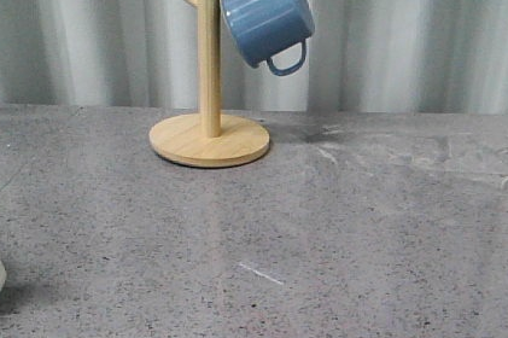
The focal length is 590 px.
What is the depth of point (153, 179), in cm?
56.1
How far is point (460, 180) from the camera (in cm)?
57.9
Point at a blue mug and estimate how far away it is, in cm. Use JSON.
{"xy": [267, 13], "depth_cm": 52.7}
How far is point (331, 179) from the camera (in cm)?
57.3
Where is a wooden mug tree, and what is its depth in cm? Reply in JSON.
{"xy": [208, 138], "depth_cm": 61.7}
